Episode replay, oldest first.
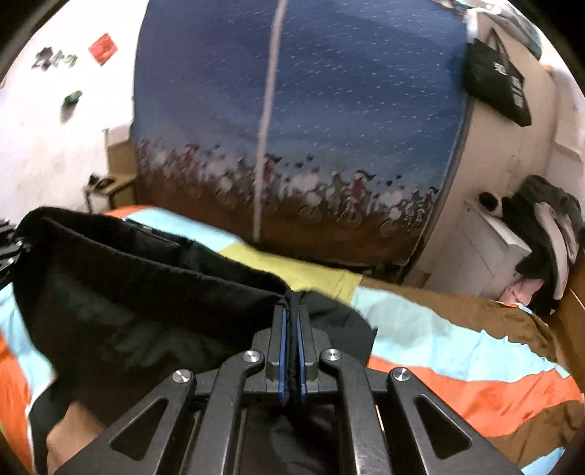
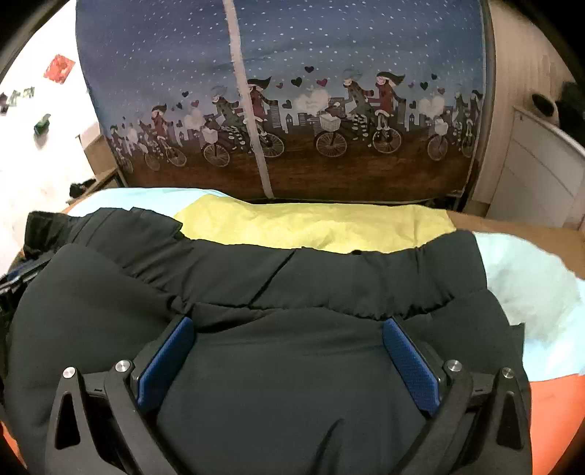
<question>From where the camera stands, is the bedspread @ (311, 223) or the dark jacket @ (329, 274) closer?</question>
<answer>The dark jacket</answer>
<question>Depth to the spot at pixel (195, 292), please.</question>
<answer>Approx. 122 mm</answer>
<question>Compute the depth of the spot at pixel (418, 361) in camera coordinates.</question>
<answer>Approx. 69 mm</answer>
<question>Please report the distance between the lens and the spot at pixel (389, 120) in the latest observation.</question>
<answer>Approx. 516 mm</answer>
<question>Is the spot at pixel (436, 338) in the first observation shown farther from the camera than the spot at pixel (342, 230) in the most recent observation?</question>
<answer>Yes</answer>
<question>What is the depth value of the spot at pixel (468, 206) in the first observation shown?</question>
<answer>Approx. 788 mm</answer>
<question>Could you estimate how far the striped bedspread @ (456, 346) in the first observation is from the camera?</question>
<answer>Approx. 349 mm</answer>
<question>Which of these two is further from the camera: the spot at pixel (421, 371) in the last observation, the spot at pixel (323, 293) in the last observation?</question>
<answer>The spot at pixel (323, 293) in the last observation</answer>
